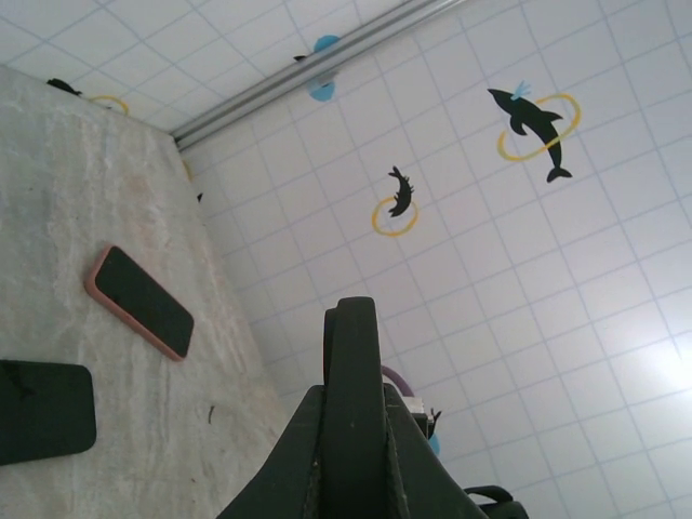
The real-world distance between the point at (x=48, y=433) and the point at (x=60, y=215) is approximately 218 mm.
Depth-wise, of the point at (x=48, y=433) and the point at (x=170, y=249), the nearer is the point at (x=48, y=433).
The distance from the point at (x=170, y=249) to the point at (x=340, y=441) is 573 mm.
